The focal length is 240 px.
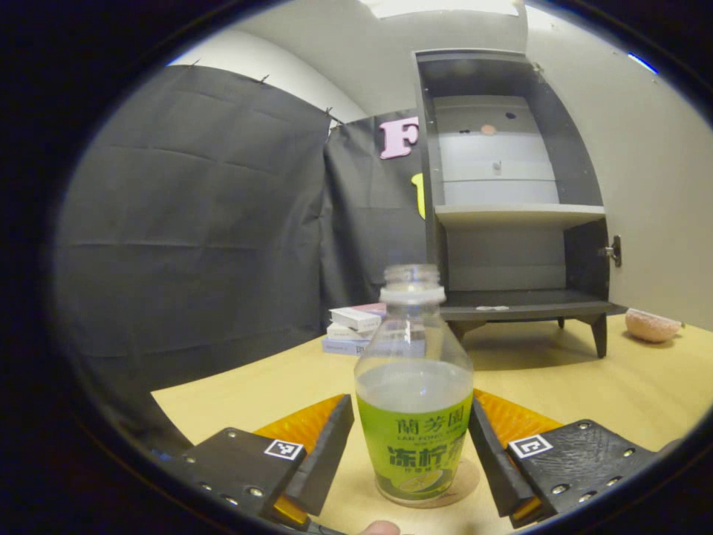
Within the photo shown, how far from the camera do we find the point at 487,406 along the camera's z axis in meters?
0.098

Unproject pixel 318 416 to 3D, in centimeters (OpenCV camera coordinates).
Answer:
(-2.6, 9.4, 10.9)

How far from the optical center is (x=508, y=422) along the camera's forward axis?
76mm

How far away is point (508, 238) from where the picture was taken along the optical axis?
382 millimetres

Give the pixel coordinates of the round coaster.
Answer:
(462, 481)

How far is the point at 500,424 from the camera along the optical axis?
77mm

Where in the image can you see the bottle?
(413,400)

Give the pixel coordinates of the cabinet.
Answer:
(513, 200)

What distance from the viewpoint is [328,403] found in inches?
4.91

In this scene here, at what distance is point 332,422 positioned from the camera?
0.102 m

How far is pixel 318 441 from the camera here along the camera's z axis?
84mm

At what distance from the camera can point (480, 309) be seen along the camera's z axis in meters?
0.262
